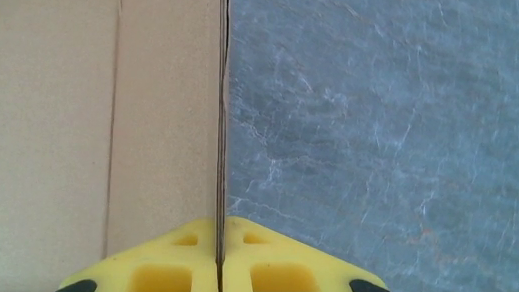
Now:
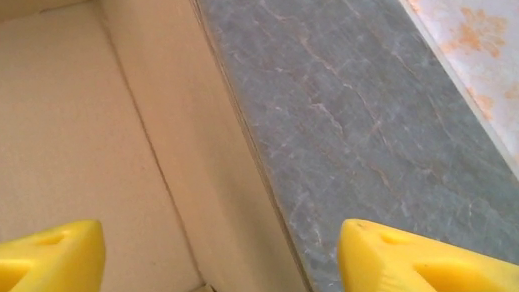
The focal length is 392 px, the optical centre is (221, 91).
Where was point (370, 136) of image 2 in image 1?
out of view
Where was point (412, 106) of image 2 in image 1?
out of view
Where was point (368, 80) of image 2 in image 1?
out of view
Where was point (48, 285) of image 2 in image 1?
on the gripper
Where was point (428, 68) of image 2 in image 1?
out of view
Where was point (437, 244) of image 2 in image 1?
on the gripper
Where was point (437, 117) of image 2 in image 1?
out of view
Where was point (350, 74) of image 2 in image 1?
out of view
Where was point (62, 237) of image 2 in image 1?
on the gripper
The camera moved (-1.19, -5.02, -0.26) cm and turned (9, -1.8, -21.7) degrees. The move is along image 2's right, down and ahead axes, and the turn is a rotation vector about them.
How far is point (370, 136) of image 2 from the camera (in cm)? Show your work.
Same point in image 1: out of view, so can't triangulate
Depth by eye ≈ 38.1 cm
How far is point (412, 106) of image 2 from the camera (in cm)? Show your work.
Same point in image 1: out of view, so can't triangulate
Depth by eye ≈ 39.9 cm
